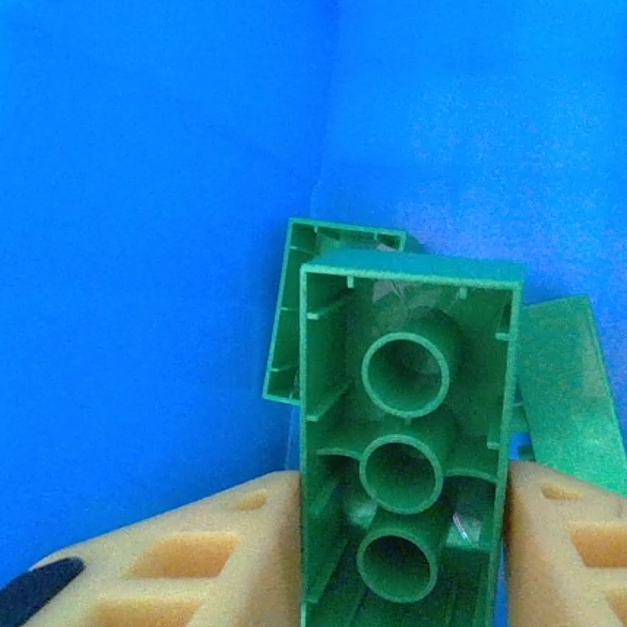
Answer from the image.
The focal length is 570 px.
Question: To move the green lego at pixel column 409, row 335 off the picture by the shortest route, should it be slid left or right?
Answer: Right

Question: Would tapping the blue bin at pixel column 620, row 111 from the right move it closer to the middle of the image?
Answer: Yes

